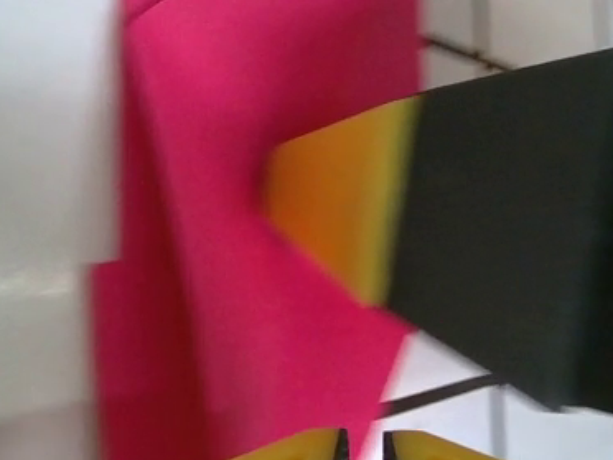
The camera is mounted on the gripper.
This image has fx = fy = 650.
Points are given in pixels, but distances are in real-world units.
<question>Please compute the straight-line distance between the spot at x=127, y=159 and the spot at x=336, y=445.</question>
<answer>2.5 inches</answer>
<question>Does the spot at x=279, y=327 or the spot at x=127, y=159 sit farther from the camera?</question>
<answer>the spot at x=279, y=327</answer>
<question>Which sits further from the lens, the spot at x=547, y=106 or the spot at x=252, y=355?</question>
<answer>the spot at x=252, y=355</answer>
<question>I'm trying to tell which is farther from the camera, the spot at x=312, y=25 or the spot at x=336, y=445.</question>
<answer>the spot at x=312, y=25</answer>
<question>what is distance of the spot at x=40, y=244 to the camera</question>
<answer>4.3 inches</answer>
